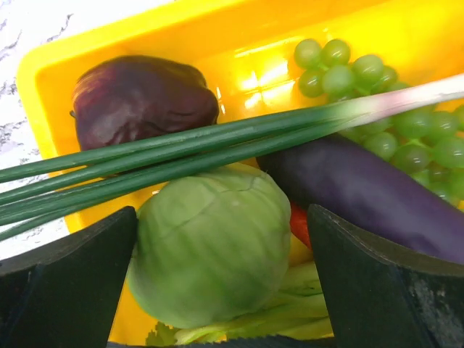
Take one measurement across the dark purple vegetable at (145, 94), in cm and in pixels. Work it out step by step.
Real span ≈ 7.5 cm
Edges: (72, 110), (206, 82)
Span in the image = √((206 − 72)² + (110 − 82)²) = 137 px
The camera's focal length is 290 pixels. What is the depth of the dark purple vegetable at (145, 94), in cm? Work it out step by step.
Depth = focal length × real span ÷ span in the image = 290 × 7.5 ÷ 137 = 15.9 cm
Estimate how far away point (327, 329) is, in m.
0.199
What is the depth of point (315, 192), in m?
0.160
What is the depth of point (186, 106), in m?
0.154
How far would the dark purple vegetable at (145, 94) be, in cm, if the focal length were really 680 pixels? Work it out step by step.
Depth = focal length × real span ÷ span in the image = 680 × 7.5 ÷ 137 = 37.2 cm
